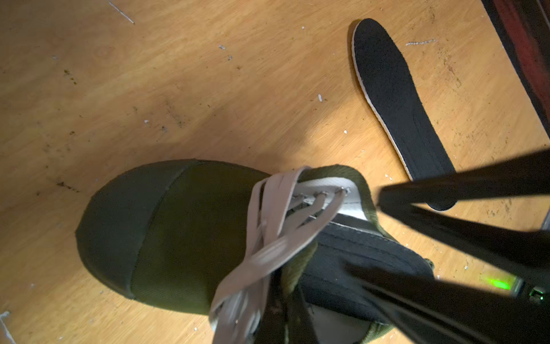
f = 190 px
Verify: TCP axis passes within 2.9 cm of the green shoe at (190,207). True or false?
false
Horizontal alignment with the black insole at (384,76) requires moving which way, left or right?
right
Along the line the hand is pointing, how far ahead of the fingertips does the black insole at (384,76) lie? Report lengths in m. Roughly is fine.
0.20
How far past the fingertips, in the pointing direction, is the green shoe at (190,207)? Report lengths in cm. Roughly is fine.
4
